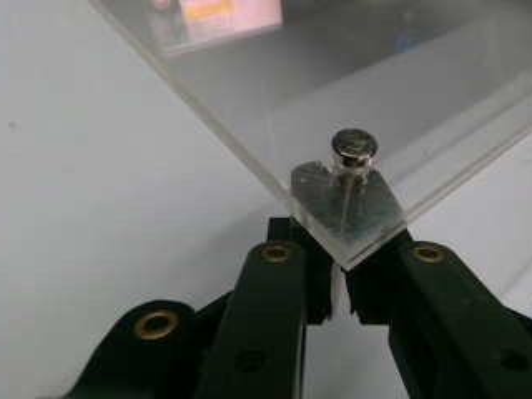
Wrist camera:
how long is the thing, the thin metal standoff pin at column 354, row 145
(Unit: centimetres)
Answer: 1.3 centimetres
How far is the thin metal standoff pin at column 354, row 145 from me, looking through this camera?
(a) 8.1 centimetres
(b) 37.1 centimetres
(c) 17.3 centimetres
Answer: (a)
